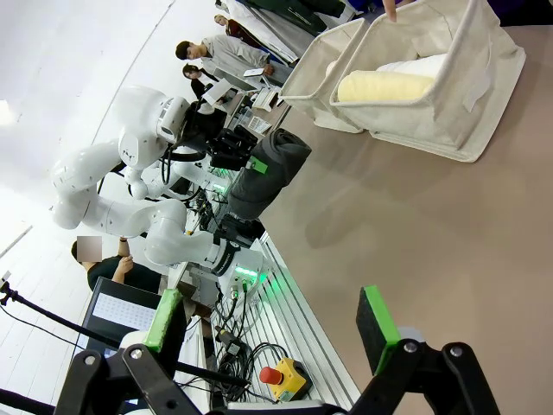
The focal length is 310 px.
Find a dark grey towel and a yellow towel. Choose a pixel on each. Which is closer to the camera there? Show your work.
Dark grey towel: pixel (282, 150), depth: about 55.5 cm
Yellow towel: pixel (361, 86), depth: about 44.8 cm
Comparison: 44.8 < 55.5
Closer: yellow towel
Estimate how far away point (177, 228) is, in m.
0.94
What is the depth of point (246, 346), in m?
0.91
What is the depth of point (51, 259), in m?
3.15
